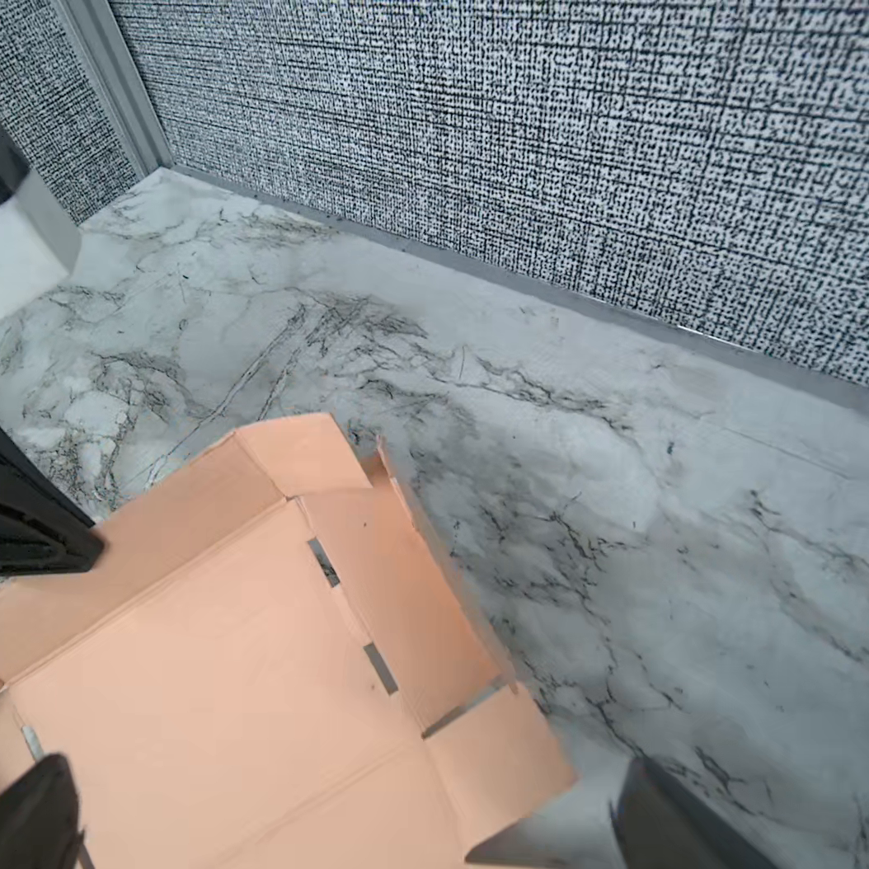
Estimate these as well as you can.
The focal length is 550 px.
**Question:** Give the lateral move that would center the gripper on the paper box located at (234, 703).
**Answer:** left 47 millimetres

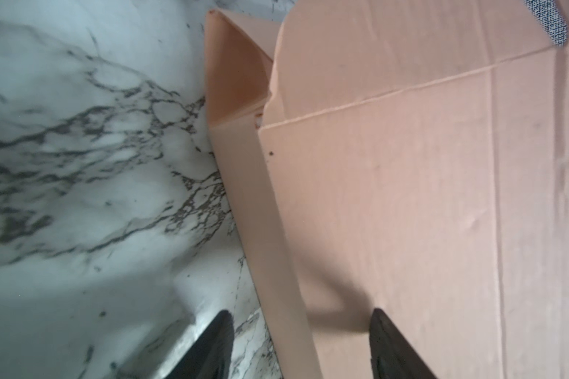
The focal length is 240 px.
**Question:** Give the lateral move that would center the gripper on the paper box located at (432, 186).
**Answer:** right 45 millimetres

